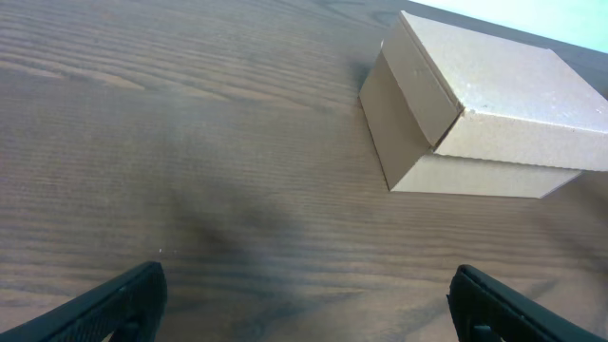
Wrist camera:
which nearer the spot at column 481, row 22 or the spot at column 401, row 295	the spot at column 401, row 295
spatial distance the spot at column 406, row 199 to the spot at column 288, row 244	13.9 centimeters
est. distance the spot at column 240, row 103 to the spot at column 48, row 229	21.0 centimeters
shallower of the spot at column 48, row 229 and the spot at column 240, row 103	the spot at column 48, row 229
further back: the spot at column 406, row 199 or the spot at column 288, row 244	the spot at column 406, row 199
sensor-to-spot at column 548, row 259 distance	31.7 centimeters
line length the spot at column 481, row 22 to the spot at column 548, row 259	55.6 centimeters
